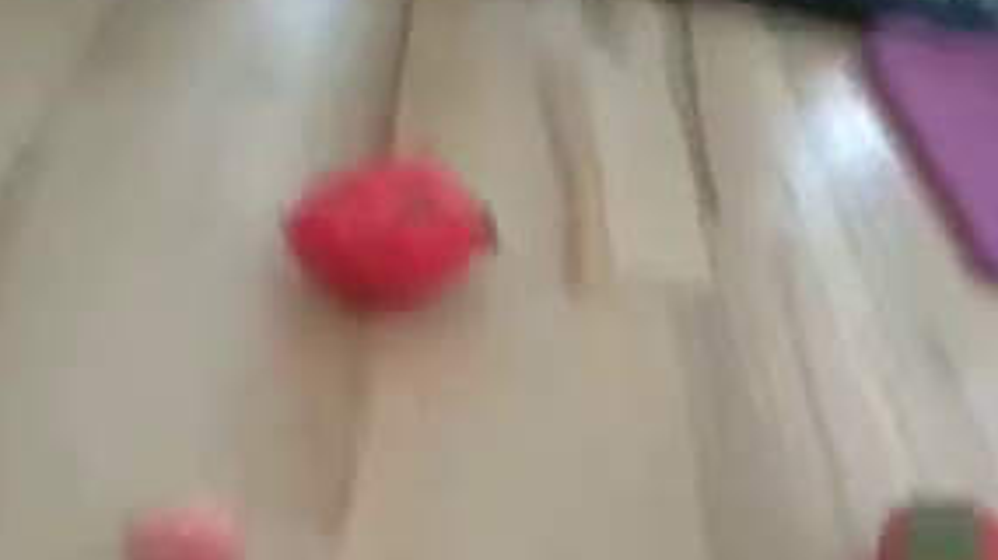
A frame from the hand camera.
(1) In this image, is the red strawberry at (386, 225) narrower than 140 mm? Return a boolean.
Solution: True
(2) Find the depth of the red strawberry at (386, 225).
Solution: 37.0 cm or so.
